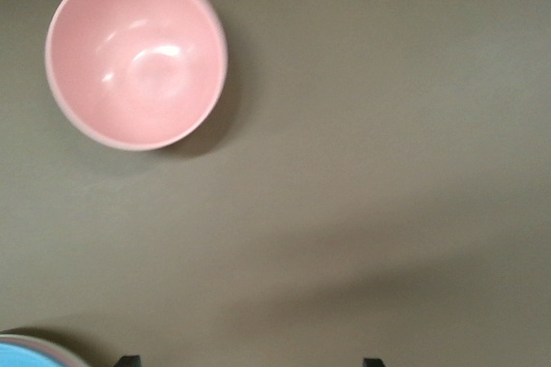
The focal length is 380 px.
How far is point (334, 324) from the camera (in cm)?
36.0
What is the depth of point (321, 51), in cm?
34.0
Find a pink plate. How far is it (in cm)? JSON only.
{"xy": [137, 65], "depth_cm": 32.8}
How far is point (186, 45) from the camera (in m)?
0.323
